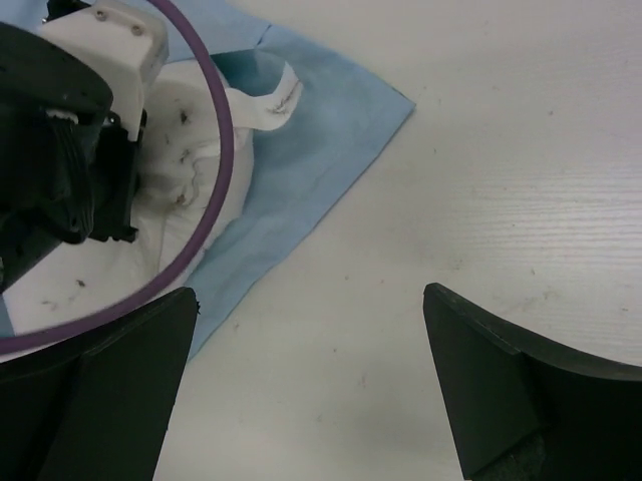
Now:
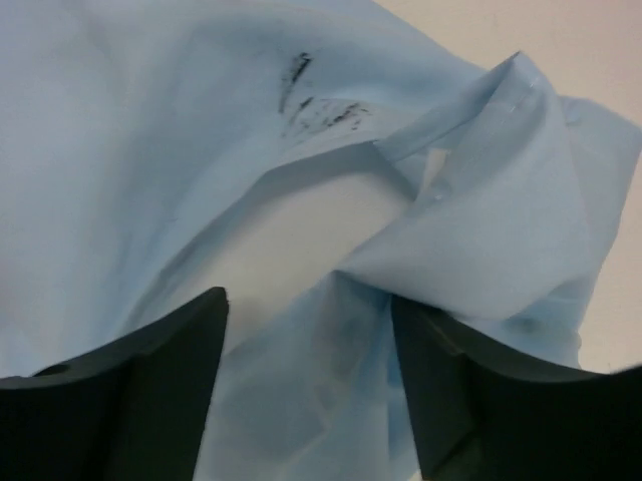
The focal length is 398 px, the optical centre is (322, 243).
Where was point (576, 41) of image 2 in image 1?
out of view
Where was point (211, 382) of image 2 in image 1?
on the gripper
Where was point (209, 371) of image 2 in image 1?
on the gripper
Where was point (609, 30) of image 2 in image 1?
out of view
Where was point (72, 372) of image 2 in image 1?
on the gripper
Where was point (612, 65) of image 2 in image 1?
out of view
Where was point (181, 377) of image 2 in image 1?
on the gripper
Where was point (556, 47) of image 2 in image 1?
out of view
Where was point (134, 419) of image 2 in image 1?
on the gripper
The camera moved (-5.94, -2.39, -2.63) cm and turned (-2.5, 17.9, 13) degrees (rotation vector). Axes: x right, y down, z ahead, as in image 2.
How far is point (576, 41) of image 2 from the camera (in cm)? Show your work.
Match in image 1: out of view, so can't triangulate
Depth ≈ 33.1 cm
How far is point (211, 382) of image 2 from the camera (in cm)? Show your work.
Match in image 1: it moves with the camera, so can't triangulate
Depth ≈ 12.5 cm
